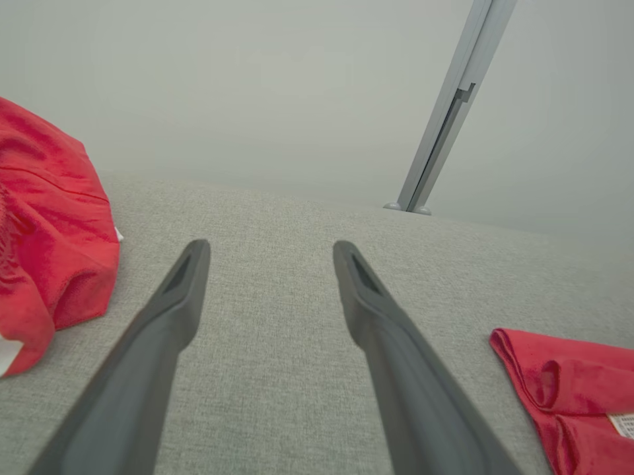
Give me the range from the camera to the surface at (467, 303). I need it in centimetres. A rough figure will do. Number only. 28
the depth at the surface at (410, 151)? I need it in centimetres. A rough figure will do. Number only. 67
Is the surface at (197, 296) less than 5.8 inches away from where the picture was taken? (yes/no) Yes.
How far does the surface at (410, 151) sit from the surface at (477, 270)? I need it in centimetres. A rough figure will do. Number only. 40
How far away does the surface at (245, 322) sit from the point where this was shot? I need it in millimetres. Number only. 217
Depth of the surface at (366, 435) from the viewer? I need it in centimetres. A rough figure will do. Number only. 18
